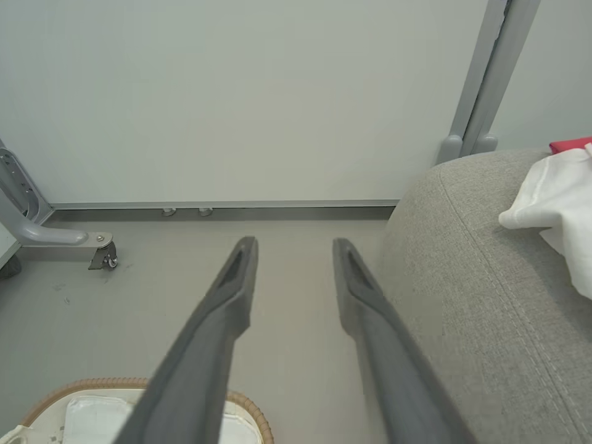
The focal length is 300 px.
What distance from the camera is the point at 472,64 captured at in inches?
20.11

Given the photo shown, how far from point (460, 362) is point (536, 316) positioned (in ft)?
0.205

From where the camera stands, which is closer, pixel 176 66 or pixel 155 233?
pixel 176 66

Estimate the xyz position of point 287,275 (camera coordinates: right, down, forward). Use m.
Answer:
(-0.018, 0.115, 0.642)

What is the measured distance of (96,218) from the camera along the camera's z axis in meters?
0.802

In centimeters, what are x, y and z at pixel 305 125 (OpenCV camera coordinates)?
(1.8, -18.6, 58.7)

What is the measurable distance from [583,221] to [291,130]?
0.481 m

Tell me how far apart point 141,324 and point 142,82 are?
45.3 cm

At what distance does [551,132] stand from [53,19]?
913 millimetres

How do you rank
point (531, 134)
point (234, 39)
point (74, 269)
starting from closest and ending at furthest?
point (234, 39)
point (531, 134)
point (74, 269)

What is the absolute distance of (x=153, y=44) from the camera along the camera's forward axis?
492 millimetres

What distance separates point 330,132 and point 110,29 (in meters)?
0.418

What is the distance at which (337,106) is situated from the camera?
560 millimetres

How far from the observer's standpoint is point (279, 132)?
596 mm

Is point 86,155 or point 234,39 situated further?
point 86,155

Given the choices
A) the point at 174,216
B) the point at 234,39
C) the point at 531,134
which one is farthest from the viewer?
the point at 174,216

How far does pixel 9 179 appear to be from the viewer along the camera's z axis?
0.639 meters

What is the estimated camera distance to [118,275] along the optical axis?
2.144ft

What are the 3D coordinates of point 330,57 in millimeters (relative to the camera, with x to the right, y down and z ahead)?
(58, -276, 506)

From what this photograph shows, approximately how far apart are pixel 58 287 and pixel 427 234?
74.4cm

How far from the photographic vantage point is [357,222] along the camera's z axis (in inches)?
29.65

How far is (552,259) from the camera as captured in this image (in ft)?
0.731

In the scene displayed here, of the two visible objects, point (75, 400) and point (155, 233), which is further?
point (155, 233)
